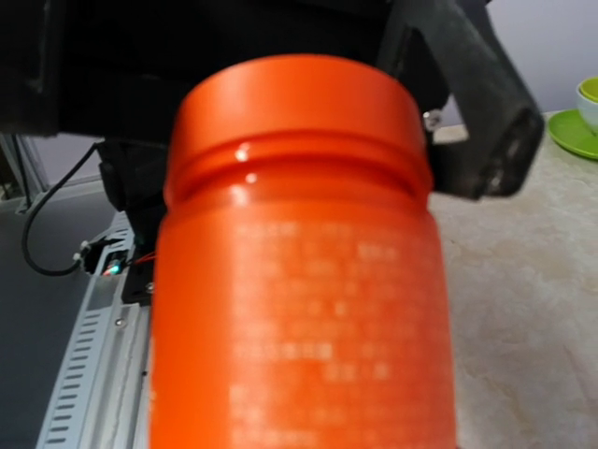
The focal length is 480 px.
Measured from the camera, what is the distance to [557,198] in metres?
0.497

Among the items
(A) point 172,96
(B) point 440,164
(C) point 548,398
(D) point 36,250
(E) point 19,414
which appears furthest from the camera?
(D) point 36,250

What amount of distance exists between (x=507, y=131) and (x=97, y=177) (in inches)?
28.47

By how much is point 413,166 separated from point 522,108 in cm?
2.0

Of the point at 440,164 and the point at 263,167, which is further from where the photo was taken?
the point at 440,164

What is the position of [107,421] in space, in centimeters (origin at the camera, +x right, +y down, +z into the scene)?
(-14.9, 15.7, 35.0)

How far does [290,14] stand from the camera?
0.129 m

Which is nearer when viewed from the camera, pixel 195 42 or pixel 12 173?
pixel 195 42

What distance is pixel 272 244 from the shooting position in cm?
6.2

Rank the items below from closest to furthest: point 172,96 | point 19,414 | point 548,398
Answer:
point 172,96, point 548,398, point 19,414

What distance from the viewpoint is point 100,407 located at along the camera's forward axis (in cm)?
36.1

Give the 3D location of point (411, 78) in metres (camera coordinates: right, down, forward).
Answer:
(0.031, -0.039, 0.122)

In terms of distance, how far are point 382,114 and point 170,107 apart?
0.251 ft

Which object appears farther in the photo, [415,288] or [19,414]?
[19,414]

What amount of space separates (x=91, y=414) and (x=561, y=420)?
1.176 ft

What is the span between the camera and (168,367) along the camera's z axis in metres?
0.064

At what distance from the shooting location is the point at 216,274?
0.063m

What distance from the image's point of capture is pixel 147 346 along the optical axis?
1.358 ft

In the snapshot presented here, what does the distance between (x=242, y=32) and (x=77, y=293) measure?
1.441ft

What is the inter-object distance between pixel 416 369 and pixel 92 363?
0.409 metres

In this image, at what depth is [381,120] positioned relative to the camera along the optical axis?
72mm

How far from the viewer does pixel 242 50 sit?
0.436 feet

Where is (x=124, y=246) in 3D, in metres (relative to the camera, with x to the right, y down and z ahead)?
(-0.203, 0.026, 0.552)
